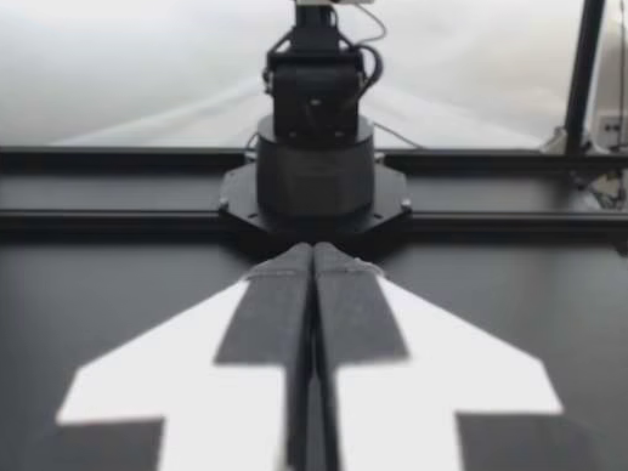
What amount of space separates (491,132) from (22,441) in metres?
0.67

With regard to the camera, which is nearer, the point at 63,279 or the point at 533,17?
the point at 63,279

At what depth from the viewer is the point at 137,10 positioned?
0.93m

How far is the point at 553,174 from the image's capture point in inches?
34.71

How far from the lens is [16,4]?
919 mm

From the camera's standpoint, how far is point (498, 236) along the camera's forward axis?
76.8cm

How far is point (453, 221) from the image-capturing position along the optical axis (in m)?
0.77

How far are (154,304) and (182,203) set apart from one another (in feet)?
0.62

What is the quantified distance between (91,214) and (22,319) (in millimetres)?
158

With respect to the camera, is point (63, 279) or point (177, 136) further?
point (177, 136)

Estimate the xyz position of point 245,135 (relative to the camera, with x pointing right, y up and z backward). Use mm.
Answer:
(-87, 129, -994)

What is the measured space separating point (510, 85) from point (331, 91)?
38.7 centimetres

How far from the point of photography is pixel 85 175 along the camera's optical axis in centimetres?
90.0

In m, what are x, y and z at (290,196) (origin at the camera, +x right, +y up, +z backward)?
(-0.021, 0.036, -0.713)

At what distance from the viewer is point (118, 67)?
3.157 ft

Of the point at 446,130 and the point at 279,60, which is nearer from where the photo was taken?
the point at 279,60

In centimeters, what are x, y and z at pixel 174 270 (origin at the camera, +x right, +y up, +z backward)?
(-12.9, -3.2, -72.0)

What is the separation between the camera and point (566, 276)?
702 millimetres

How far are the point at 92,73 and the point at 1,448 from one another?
1.855ft

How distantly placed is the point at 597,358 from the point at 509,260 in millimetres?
152

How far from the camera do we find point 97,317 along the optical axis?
65.3 centimetres
